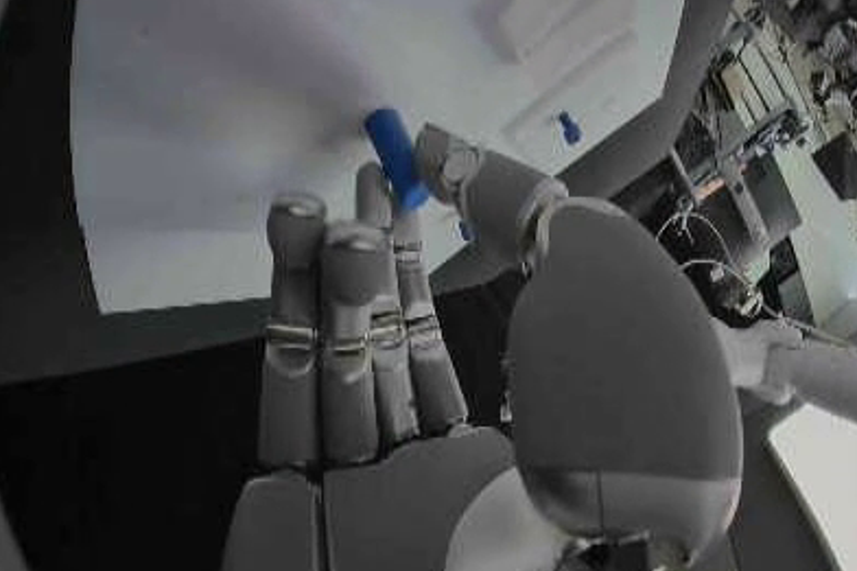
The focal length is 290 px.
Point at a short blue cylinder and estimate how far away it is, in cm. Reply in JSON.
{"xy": [394, 152], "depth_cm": 11.9}
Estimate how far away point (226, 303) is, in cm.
20.4
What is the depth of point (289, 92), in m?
0.100
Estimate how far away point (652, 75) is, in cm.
23.1
